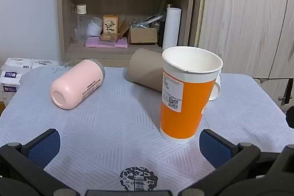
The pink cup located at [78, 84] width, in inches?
Probably around 2.4 in.
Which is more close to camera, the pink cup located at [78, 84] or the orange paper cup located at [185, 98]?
The orange paper cup, it seems.
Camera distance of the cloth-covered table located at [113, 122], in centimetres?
Roughly 36.6 cm.
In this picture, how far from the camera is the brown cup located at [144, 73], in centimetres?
The brown cup located at [144, 73] sits about 44.2 cm away.
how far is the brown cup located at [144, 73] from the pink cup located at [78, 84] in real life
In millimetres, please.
I'd say 137 mm.
